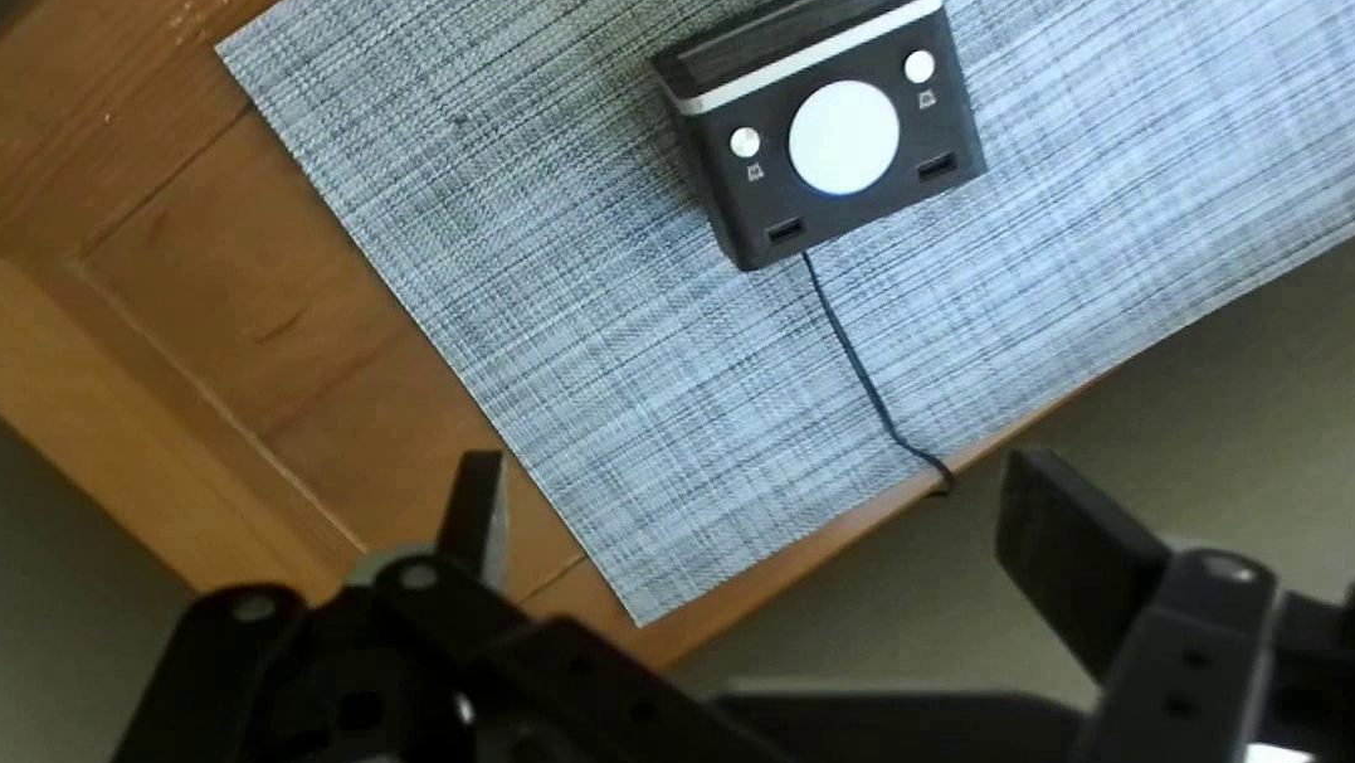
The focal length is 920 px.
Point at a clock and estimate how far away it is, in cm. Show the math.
Location: (829, 124)
Edges: (691, 166), (956, 53)
Apparent size = sqrt((956 - 691)^2 + (166 - 53)^2) = 288 px
Real size ≈ 9.9 cm
Depth = focal length * real size / apparent size = 920 * 9.9 / 288 = 31.6 cm
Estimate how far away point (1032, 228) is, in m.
0.420
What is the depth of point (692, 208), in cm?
41.1
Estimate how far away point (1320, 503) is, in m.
0.442
